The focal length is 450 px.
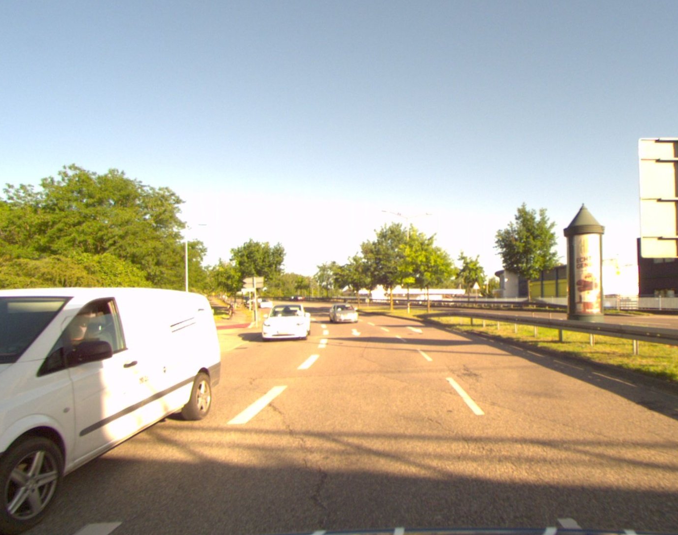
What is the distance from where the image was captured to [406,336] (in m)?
20.5

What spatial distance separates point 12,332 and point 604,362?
10.2 meters

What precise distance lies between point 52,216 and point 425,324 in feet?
122

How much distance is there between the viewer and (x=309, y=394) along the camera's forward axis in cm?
870

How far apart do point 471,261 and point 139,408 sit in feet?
167

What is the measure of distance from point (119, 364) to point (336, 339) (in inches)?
629

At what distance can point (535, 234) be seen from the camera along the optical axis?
41350mm

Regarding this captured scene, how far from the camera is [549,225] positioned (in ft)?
135

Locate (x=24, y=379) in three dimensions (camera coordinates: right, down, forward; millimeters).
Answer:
(-2383, 881, 3782)

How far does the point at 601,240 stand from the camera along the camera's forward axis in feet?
59.2

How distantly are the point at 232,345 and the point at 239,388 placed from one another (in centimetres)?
1007

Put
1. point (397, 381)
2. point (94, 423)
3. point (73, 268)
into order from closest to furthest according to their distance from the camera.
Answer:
point (94, 423) < point (397, 381) < point (73, 268)

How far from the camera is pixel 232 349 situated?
18.3m

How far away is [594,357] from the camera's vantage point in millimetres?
10052

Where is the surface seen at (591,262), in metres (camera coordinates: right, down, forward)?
(10.84, -0.24, 17.94)

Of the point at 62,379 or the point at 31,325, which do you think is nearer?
the point at 62,379

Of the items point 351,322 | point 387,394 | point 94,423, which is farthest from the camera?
point 351,322

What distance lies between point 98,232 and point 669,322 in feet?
152

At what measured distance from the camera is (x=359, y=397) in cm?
801

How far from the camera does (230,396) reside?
9027 millimetres

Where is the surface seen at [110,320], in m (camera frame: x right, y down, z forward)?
(-2.31, 0.58, 5.01)

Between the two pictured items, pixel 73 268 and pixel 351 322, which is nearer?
pixel 351 322

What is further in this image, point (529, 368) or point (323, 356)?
point (323, 356)
